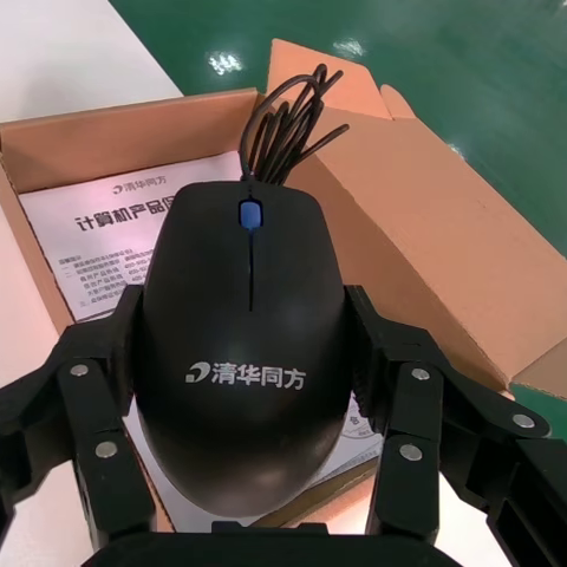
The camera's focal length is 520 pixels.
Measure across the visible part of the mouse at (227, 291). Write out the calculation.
Physical span ≈ 5.6 cm
Endpoints: (144, 291), (345, 291)
Apparent span = 345 - 144 = 201 px
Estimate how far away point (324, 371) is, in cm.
12.8
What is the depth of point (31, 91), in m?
0.369
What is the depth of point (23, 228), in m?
0.254
